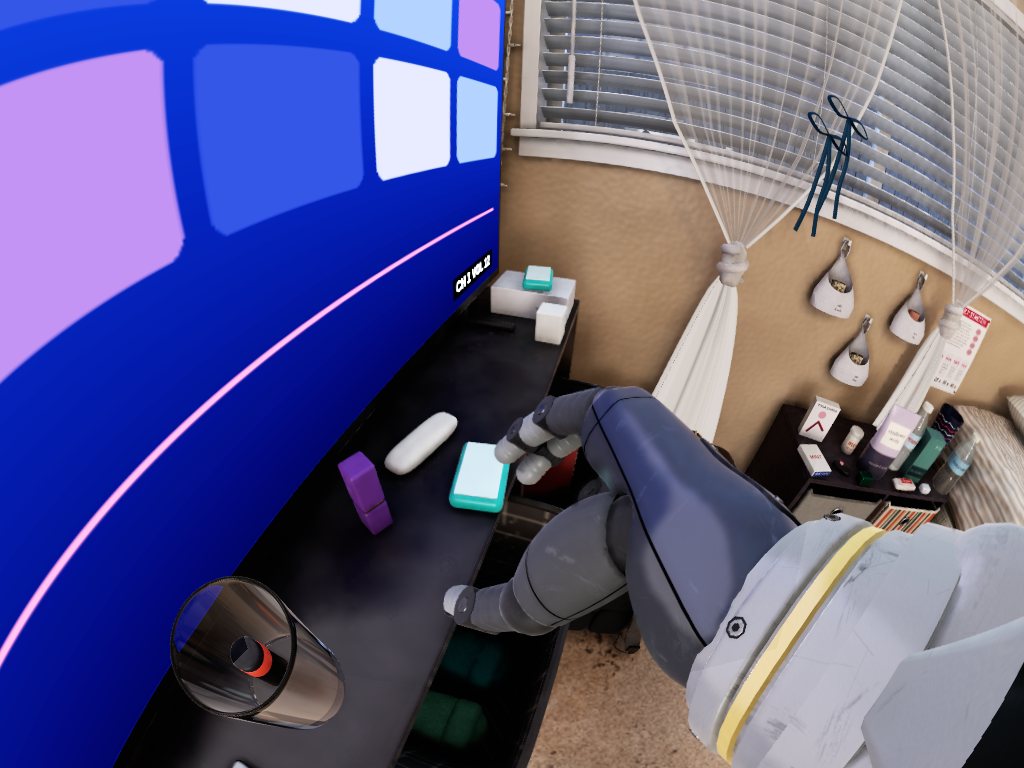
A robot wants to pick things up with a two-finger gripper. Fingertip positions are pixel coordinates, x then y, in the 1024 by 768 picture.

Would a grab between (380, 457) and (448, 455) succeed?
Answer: Yes

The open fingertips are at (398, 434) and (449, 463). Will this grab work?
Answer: Yes

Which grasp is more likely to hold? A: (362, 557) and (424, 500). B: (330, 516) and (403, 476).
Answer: B

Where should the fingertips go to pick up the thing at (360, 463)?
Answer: [[364, 531], [373, 459]]

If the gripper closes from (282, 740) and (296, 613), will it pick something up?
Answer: Yes

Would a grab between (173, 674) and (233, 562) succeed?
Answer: No

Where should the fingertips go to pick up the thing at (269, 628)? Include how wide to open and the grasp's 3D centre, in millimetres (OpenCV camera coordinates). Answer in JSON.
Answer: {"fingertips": [[258, 732], [308, 617]], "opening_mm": 90, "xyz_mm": [-142, 180, 165]}

